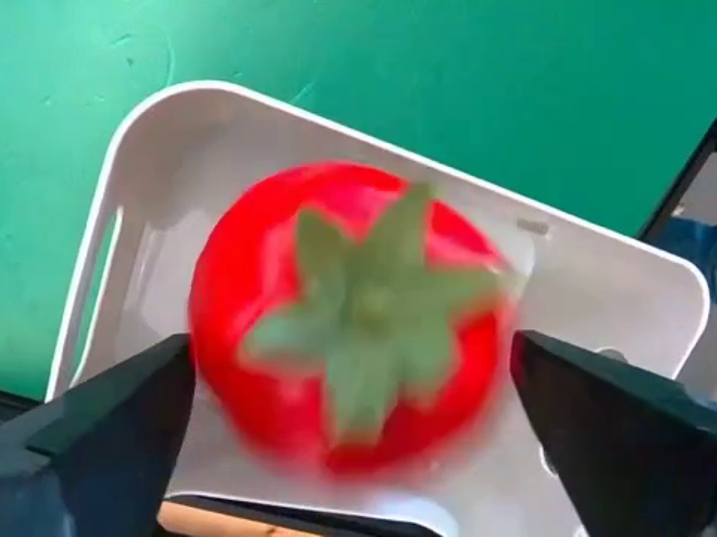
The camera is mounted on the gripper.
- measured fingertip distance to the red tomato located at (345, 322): 0.009 metres
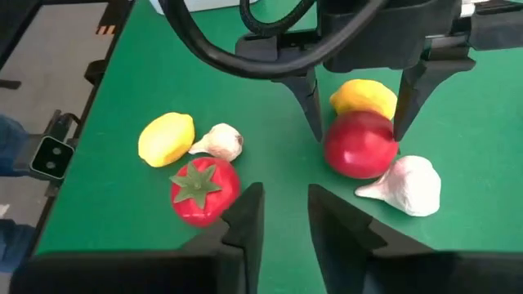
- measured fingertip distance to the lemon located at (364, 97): 0.204 metres
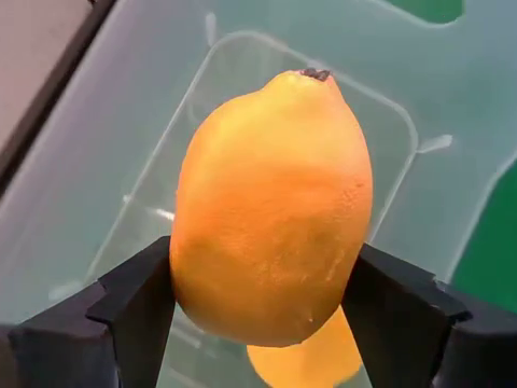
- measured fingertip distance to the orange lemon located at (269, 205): 0.038 metres
